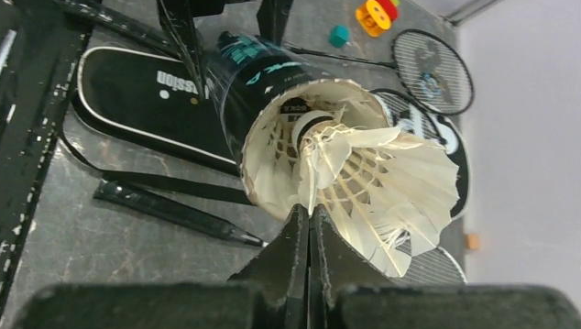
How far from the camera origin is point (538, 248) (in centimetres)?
66.9

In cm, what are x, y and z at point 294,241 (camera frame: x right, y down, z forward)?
(0.1, 2.0, 10.4)

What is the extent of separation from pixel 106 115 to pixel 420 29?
65.1cm

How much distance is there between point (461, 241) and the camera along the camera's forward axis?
0.758 metres

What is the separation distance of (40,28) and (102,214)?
21.6 cm

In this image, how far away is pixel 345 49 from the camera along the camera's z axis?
70.0cm

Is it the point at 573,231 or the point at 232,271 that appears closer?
the point at 232,271

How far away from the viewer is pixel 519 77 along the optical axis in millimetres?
784

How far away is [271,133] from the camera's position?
0.176 meters

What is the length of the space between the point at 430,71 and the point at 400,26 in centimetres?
11.3

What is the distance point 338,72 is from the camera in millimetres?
681

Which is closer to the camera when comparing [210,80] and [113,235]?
[210,80]

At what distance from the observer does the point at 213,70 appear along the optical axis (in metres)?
0.267

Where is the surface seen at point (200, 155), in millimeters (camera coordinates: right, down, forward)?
(-111, -11, 501)

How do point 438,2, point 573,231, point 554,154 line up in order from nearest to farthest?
1. point 573,231
2. point 554,154
3. point 438,2

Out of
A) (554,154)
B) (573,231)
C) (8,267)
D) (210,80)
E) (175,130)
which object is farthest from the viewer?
(554,154)

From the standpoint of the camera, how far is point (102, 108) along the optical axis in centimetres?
45.2

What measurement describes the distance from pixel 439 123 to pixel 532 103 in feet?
0.604

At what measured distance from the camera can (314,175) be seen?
14.9 centimetres

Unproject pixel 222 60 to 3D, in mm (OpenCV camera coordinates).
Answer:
(-43, -66, 258)

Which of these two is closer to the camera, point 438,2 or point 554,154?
point 554,154

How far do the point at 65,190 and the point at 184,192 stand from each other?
0.412 feet

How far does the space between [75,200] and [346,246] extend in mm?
414
